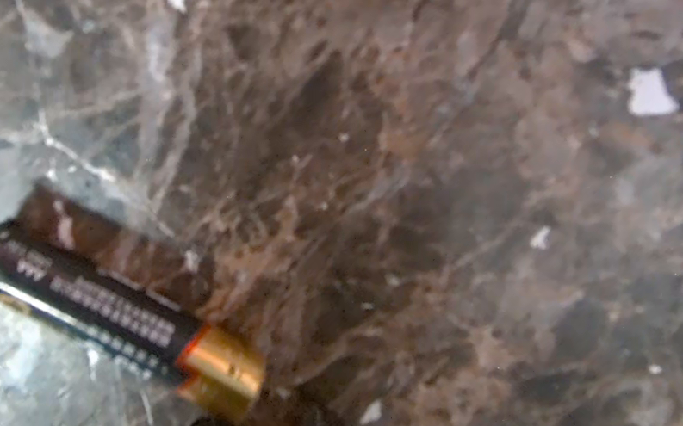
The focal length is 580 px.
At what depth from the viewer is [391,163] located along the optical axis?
86 millimetres

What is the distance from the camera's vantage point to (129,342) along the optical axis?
3.18 inches

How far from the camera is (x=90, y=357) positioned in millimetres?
93

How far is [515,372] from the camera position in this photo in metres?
0.101

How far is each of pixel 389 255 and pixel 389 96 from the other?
0.023 metres

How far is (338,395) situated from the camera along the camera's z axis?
3.93 inches

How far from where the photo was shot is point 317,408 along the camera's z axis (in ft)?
0.313

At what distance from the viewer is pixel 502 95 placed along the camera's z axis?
3.30 inches

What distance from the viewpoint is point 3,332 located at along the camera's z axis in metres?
0.089

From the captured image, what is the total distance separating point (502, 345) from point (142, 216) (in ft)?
0.193

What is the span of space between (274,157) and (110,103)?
24mm

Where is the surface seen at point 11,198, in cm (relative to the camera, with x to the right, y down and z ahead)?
(-4.9, -0.2, 8.1)

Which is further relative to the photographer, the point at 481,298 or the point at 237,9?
the point at 481,298

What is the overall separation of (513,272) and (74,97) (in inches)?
2.73

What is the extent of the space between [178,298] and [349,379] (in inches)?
1.18

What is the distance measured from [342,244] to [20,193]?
1.91 inches

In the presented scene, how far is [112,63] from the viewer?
7.5 cm

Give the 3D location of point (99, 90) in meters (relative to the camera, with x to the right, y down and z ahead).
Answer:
(-0.034, -0.016, 0.076)

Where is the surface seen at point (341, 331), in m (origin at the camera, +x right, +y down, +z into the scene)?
(-0.001, 0.017, 0.095)
